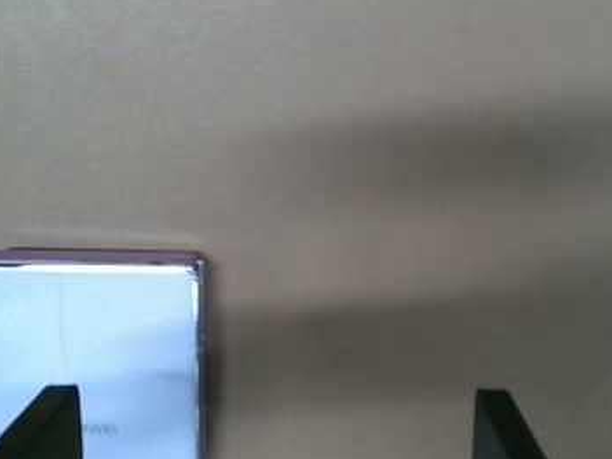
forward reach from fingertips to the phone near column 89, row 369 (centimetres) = 6.2
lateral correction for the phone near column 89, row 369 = left
